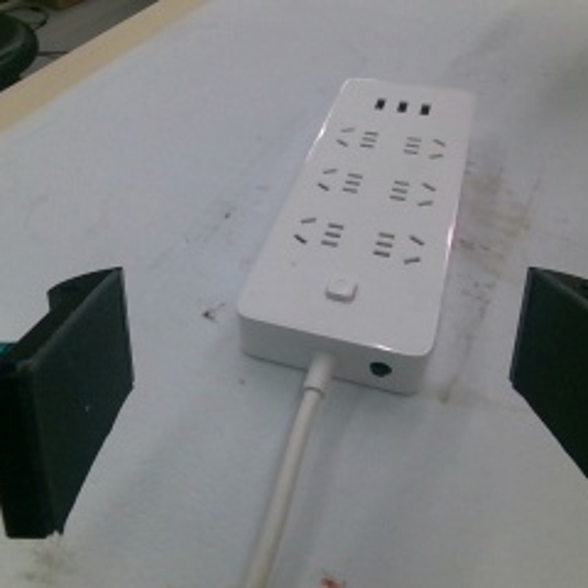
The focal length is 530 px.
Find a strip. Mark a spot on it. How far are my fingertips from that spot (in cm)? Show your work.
Where the fingertips would meet: pixel (320, 329), depth ≈ 11.4 cm
Strip: pixel (361, 226), depth ≈ 26.3 cm
Ahead = object depth − fingertip depth = 26.3 − 11.4 = 14.9 cm
Right of the fingertips ≈ 3.3 cm
Down from the fingertips ≈ -4.1 cm
Distance = √(ahead² + right² + down²) = √(14.9² + 3.3² + (-4.1)²) = 15.8 cm
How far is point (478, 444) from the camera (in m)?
0.22
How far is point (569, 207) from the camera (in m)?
0.31
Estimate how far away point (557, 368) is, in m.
0.09
